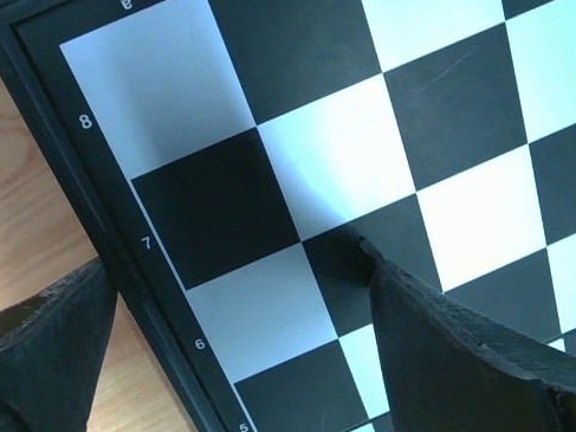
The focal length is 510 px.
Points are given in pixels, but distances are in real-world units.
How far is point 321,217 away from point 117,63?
0.073 metres

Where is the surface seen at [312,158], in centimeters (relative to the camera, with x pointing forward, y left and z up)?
(15.2, -0.7, 1.7)

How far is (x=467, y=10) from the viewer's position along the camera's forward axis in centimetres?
14.8

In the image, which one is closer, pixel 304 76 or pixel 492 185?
pixel 304 76

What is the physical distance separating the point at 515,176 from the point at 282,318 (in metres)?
0.086

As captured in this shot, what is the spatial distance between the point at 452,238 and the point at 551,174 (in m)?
0.037

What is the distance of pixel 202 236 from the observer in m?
0.152

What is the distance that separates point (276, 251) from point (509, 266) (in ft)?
0.259

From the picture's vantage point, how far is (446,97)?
154 mm

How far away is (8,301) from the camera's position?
0.152 metres

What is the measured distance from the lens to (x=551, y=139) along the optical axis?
0.164 metres

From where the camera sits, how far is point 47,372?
9.3 cm

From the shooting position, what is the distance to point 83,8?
12.7 centimetres

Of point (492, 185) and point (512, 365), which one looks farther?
point (492, 185)

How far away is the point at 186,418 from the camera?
18.1 centimetres

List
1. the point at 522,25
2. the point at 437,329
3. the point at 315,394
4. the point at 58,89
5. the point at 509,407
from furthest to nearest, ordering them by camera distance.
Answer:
the point at 315,394 > the point at 522,25 > the point at 58,89 > the point at 437,329 > the point at 509,407

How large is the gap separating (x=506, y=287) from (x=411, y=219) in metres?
0.044

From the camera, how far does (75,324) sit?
0.108 meters

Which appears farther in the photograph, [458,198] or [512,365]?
[458,198]

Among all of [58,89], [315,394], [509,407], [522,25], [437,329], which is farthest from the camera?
[315,394]

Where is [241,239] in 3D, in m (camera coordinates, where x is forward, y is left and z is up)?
(0.155, 0.014, -0.007)

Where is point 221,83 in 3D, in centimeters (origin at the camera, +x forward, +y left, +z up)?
(14.0, 1.8, 3.7)

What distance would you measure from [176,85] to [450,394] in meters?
0.100
